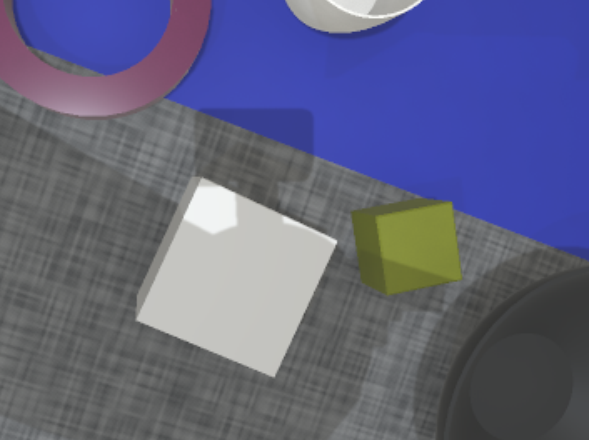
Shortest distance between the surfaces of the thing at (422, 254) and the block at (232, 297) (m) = 0.025 m
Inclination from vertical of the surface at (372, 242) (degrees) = 1 degree
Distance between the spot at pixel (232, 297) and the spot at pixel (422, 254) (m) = 0.098 m
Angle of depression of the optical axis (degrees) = 76 degrees
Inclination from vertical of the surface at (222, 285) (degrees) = 90 degrees
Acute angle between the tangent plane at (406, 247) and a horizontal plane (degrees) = 0 degrees
